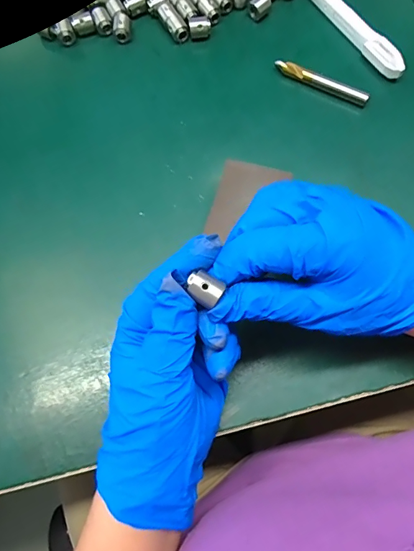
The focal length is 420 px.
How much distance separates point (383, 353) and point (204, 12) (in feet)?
1.046

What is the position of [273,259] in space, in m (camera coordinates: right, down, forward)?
(0.031, -0.008, 0.195)

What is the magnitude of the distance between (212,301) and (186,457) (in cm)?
9.2

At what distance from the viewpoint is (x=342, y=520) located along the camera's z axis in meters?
0.204

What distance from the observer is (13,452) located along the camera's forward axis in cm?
26.9

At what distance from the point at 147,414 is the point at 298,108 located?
27.0 cm

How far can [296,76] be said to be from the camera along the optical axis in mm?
346

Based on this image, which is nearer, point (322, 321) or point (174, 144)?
point (322, 321)

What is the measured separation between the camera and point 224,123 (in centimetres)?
34.4

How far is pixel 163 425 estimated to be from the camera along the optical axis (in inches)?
8.15

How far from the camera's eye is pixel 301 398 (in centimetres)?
27.5

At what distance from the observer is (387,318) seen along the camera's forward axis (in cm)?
21.8

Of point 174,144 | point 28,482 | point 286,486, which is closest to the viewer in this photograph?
point 286,486

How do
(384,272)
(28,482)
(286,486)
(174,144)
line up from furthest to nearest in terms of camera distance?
(174,144), (28,482), (286,486), (384,272)

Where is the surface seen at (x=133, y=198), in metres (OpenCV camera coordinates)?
(-0.057, -0.060, 0.325)

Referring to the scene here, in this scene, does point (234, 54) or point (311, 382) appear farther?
point (234, 54)

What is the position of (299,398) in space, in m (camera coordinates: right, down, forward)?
(0.061, 0.081, 0.276)

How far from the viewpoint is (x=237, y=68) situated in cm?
35.9

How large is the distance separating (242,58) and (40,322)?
0.276 meters

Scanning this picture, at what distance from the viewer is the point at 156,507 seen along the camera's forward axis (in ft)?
0.734

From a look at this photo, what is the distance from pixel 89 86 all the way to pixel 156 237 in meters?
0.153

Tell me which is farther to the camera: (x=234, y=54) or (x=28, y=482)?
(x=234, y=54)

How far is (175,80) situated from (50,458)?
30.7 centimetres
